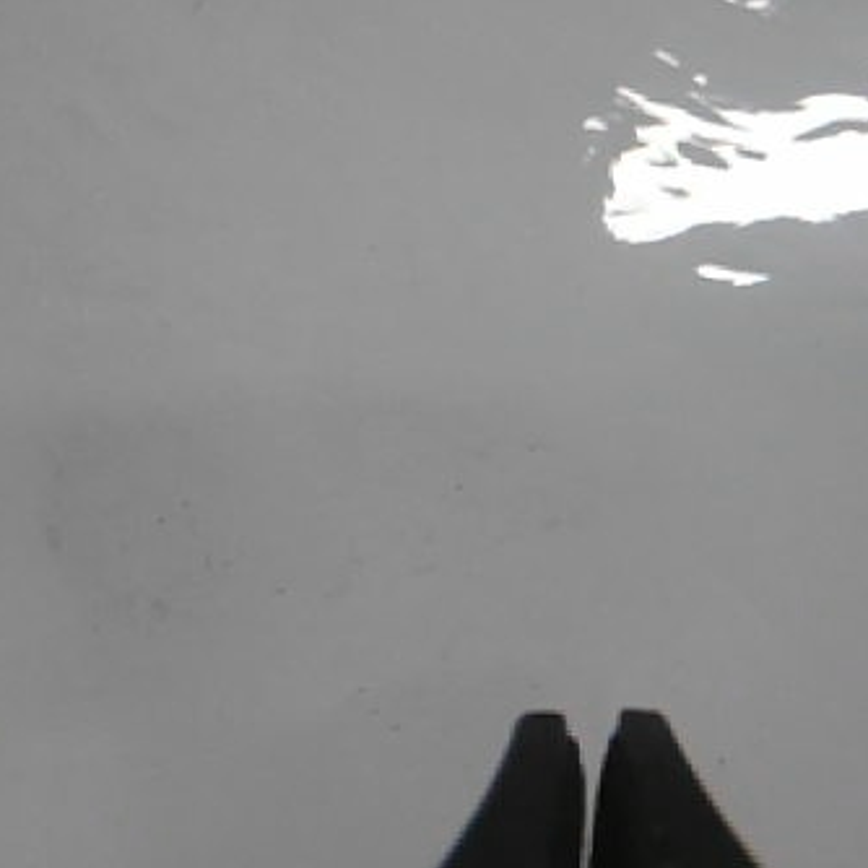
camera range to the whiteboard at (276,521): 17.3 cm
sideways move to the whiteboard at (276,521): left by 4.1 cm
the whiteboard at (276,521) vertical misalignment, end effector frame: up by 0.1 cm
